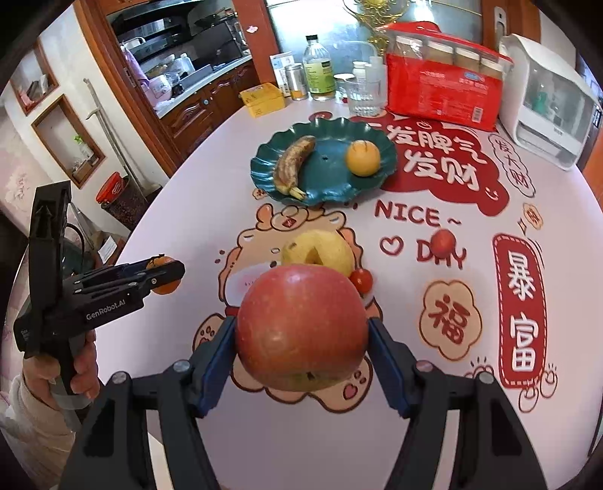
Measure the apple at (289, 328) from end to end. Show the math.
True size ≈ 6.0 cm
Edges: (235, 328), (368, 328)
Apparent size = 368 − 235 = 133 px
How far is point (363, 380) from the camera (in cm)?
19.8
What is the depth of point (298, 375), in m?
0.091
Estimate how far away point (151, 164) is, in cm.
110.4
